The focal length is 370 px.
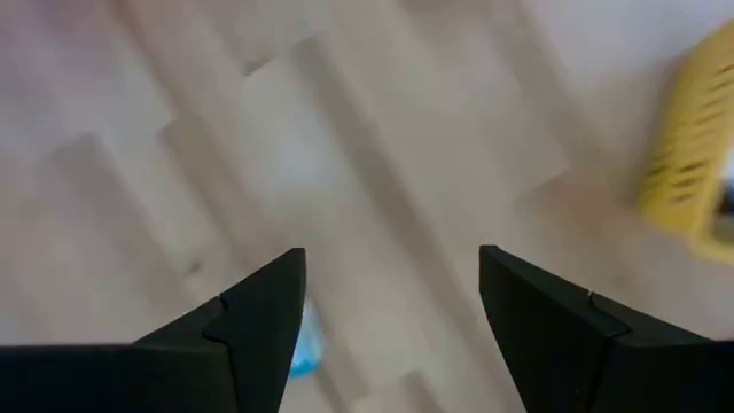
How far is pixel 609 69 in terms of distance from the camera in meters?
0.195

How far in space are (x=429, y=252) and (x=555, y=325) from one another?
0.133m

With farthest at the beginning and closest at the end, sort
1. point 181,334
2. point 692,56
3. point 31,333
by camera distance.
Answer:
point 31,333 > point 692,56 > point 181,334

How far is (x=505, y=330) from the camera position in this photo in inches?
3.56

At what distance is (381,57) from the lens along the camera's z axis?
19.7 centimetres

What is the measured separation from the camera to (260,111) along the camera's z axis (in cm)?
20.1

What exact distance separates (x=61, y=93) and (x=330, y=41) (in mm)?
150

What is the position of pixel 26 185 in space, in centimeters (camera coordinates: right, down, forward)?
(-18.9, -1.0, 20.6)

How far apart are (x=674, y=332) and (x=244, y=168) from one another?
0.188 m

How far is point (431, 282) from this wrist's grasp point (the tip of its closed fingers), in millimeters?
102

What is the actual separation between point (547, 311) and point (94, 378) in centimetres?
7.2

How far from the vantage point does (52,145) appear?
20.5cm

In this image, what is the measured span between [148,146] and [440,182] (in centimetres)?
16.1

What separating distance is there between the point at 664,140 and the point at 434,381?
0.178 m

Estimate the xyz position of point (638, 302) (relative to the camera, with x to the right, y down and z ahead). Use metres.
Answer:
(0.150, 0.055, 0.203)

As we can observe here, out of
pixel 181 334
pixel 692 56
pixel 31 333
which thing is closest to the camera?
pixel 181 334

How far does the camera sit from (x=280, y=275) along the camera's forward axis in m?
0.086

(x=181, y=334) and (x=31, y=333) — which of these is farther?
(x=31, y=333)

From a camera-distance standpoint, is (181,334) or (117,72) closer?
(181,334)

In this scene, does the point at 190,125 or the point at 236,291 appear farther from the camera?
the point at 190,125

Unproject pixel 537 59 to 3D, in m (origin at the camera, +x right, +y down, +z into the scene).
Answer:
(0.091, -0.076, 0.195)

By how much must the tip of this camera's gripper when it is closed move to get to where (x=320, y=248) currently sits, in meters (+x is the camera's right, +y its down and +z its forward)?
(-0.035, 0.006, 0.096)

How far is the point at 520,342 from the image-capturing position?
83 mm

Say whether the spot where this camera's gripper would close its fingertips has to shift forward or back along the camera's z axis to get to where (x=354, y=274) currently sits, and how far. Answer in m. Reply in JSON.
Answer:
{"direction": "forward", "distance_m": 0.096}

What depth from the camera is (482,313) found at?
20.5 cm

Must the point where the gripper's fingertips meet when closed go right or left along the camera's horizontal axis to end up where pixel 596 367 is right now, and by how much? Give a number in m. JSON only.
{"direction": "right", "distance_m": 0.027}

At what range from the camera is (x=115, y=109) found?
0.202 metres
